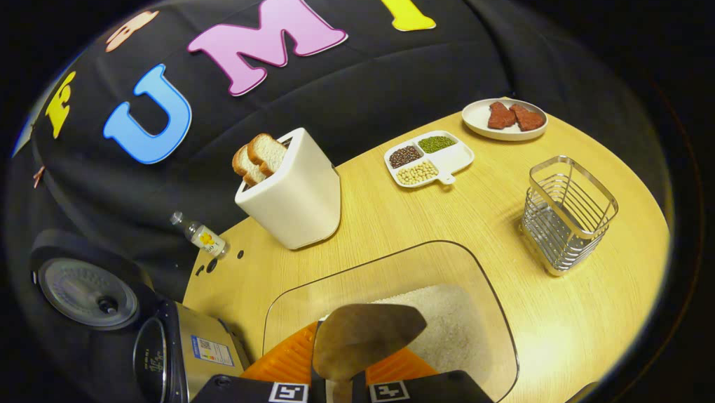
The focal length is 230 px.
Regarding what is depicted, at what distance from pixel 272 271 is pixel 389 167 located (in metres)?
0.345

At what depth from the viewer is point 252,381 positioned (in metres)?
0.050

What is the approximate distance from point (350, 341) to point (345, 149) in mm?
616

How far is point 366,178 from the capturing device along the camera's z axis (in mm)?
493

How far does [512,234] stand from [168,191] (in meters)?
0.847

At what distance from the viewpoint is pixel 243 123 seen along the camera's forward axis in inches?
20.03

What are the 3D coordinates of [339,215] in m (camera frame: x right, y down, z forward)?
(-0.033, 0.029, 0.415)

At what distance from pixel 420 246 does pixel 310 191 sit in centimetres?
19.3

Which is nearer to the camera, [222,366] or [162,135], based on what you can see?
[222,366]

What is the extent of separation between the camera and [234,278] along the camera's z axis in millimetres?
463

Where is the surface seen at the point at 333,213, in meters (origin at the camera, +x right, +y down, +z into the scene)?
(-0.043, 0.025, 0.398)

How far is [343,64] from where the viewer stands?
0.499 m

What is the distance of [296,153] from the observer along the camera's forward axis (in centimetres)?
35.5

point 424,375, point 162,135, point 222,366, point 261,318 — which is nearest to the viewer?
point 424,375

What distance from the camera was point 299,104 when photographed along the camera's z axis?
53.0cm

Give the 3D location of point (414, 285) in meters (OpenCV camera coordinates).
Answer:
(0.075, 0.119, 0.263)

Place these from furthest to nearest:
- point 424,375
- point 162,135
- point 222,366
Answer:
point 162,135 → point 222,366 → point 424,375

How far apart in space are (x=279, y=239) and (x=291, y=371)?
35.1cm

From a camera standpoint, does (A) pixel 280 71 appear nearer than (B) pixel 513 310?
No

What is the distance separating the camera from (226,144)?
1.717ft

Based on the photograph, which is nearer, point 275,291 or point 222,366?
point 222,366

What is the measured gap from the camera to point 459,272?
249mm

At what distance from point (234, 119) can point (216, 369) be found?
2.001 ft
